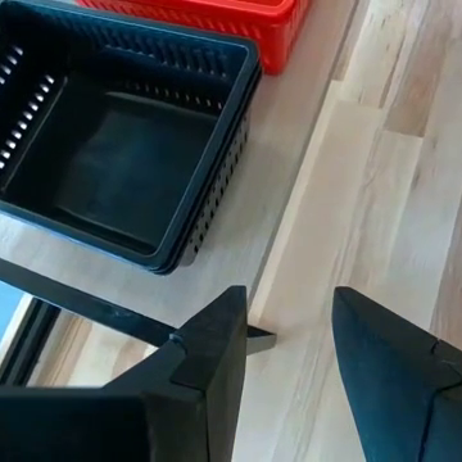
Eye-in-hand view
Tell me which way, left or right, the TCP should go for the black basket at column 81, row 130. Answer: left
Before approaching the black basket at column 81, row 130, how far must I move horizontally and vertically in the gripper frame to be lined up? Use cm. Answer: It's 12.3 cm to the left and 2.8 cm up.
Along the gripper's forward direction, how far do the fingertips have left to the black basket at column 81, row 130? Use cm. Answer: Roughly 17.1 cm ahead of the tips.
